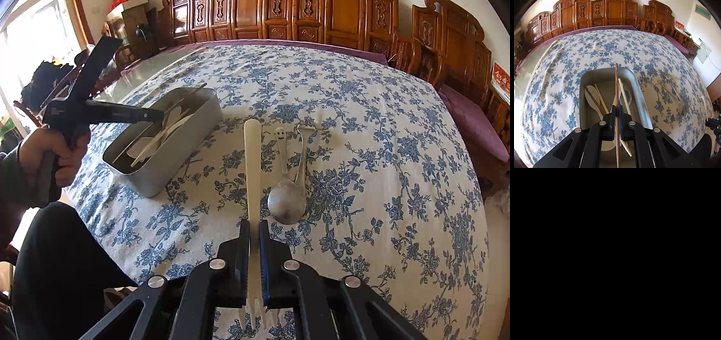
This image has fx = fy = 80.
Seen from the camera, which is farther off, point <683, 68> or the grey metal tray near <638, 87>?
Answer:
Point <683, 68>.
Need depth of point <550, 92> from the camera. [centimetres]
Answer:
19cm.
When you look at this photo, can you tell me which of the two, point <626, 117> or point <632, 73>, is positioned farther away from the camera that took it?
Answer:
Point <632, 73>.
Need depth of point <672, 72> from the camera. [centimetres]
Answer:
28cm.
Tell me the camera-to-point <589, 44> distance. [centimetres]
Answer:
34cm.
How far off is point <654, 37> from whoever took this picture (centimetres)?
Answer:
49cm.
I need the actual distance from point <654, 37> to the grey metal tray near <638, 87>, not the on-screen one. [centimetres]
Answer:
57cm.
